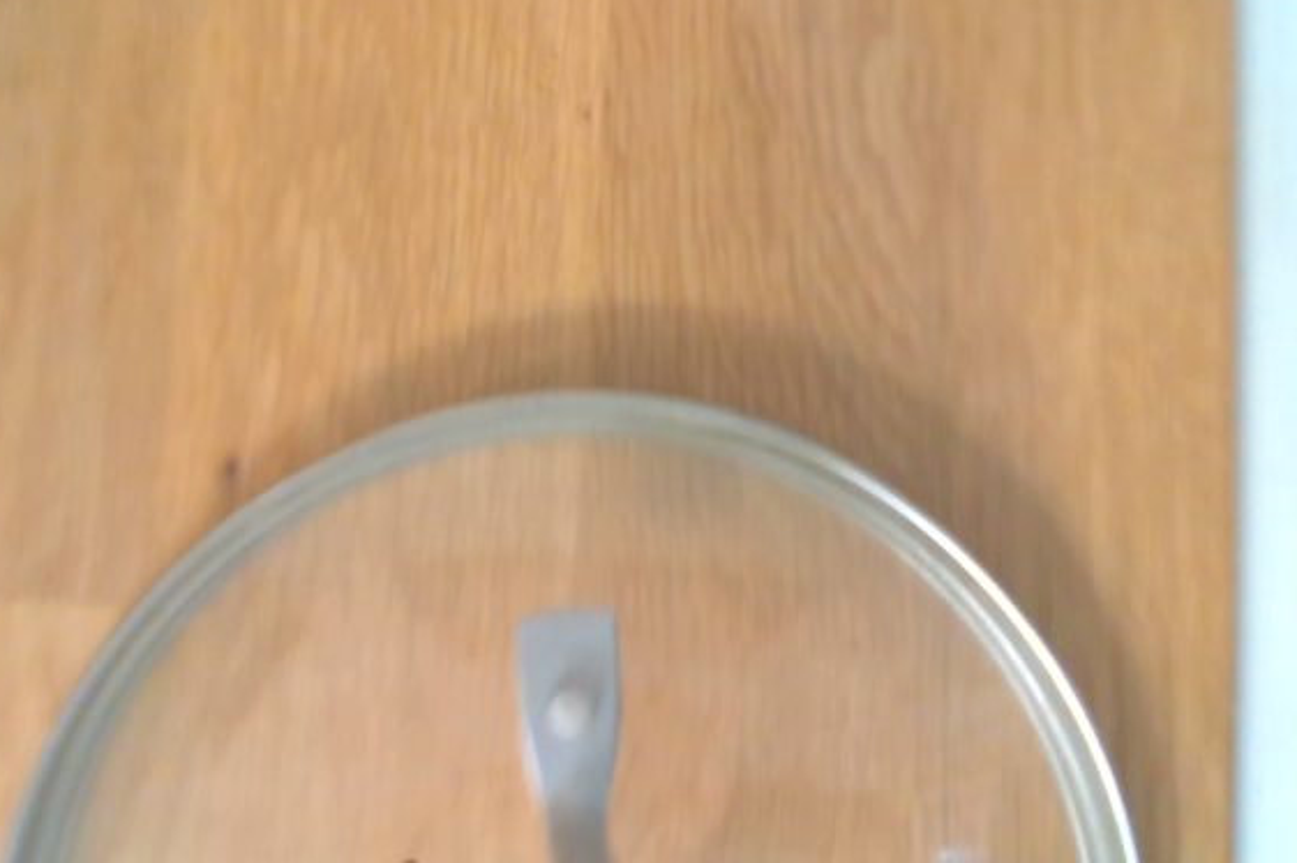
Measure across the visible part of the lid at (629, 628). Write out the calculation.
True span ~ 13.4 cm
Opposite edges: (121, 628), (1028, 628)
Apparent span = 1028 - 121 = 907 px
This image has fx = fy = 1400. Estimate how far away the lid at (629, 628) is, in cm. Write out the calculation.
Depth = focal length * true span / apparent span = 1400 * 13.4 / 907 = 20.7 cm
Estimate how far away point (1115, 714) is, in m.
0.212
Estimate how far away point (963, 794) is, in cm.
20.9
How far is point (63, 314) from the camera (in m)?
0.214
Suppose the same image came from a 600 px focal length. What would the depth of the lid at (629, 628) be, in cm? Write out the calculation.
Depth = focal length * true span / apparent span = 600 * 13.4 / 907 = 8.9 cm
